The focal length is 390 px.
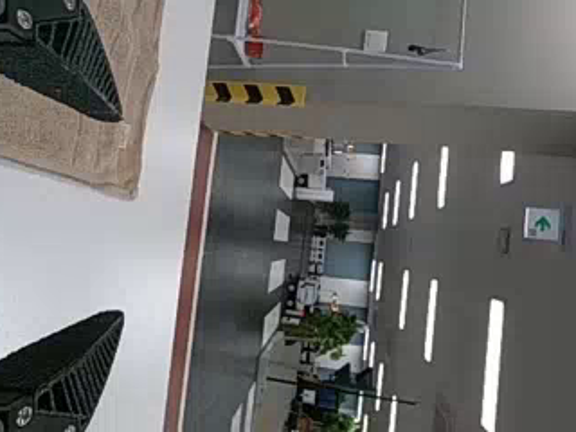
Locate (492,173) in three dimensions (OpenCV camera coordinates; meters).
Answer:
(2.287, -0.475, 4.433)

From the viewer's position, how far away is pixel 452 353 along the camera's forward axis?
5.120 m

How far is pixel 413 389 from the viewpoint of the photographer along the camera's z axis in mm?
6973

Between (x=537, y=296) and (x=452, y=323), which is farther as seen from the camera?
(x=452, y=323)

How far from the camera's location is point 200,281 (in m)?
3.217

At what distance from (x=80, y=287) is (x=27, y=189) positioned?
120mm

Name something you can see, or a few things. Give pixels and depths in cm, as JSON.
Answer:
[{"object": "towel", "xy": [51, 157], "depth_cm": 32.1}]

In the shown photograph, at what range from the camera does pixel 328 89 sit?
2.205 meters

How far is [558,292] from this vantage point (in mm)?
2893

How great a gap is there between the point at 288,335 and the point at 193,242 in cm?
622.6

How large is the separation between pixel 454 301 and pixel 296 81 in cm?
421.4

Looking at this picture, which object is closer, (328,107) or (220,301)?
(328,107)

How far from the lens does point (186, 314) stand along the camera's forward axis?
9.696 feet

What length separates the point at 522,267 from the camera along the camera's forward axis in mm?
3466

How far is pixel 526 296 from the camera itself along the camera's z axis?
336.6cm

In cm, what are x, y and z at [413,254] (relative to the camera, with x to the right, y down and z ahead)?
(267.1, 83.0, 845.7)

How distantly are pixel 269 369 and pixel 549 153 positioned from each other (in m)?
5.904

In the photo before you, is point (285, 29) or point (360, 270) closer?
point (285, 29)
